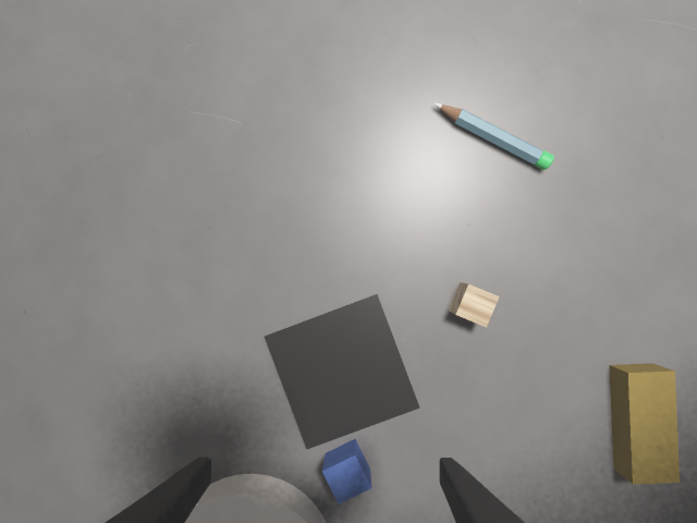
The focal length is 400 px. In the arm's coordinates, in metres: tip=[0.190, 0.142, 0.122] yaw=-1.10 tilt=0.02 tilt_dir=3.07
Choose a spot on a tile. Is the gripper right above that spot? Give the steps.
Tile: pixel (342, 372)
Where the gripper would land: (338, 373)
Gap right in the image ≈ 0.003 m
Gap up in the image ≈ 0.001 m
Image right, in the arm's axes = (cos(yaw), sin(yaw)) = (cos(-1.10), sin(-1.10)) = (0.454, -0.891)
Image up, in the arm's axes = (-sin(yaw), cos(yaw)) = (0.891, 0.454)
Move = gap right * image right + gap up * image up = 0.003 * (0.454, -0.891) + 0.001 * (0.891, 0.454) = (0.002, -0.002) m
Goal = tip + move = (0.190, 0.142) + (0.002, -0.002) = (0.192, 0.140) m
Distance to move = sqrt(0.002^2 + (-0.002)^2) = 0.003 m
Lined up (within 0.02 m)? 0.003 < 0.02, so yes
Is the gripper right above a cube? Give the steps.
Cube: pixel (346, 471)
Where the gripper would land: (338, 373)
Gap right in the image ≈ 0.007 m
Gap up in the image ≈ -0.055 m
Image right, in the arm's axes = (cos(yaw), sin(yaw)) = (cos(-1.10), sin(-1.10)) = (0.454, -0.891)
Image up, in the arm's axes = (-sin(yaw), cos(yaw)) = (0.891, 0.454)
Move = gap right * image right + gap up * image up = 0.007 * (0.454, -0.891) + (-0.055) * (0.891, 0.454) = (-0.046, -0.031) m
Goal = tip + move = (0.190, 0.142) + (-0.046, -0.031) = (0.144, 0.111) m
Distance to move = sqrt((-0.046)^2 + (-0.031)^2) = 0.055 m
Lined up (within 0.02 m)? 0.055 >= 0.02, so no
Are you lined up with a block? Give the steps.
Block: pixel (473, 304)
Where the gripper would land: (338, 373)
Gap right in the image ≈ 0.086 m
Gap up in the image ≈ 0.049 m
Image right, in the arm's axes = (cos(yaw), sin(yaw)) = (cos(-1.10), sin(-1.10)) = (0.454, -0.891)
Image up, in the arm's axes = (-sin(yaw), cos(yaw)) = (0.891, 0.454)
Move = gap right * image right + gap up * image up = 0.086 * (0.454, -0.891) + 0.049 * (0.891, 0.454) = (0.083, -0.054) m
Goal = tip + move = (0.190, 0.142) + (0.083, -0.054) = (0.273, 0.088) m
Distance to move = sqrt(0.083^2 + (-0.054)^2) = 0.099 m
Lined up (within 0.02 m)? 0.099 >= 0.02, so no
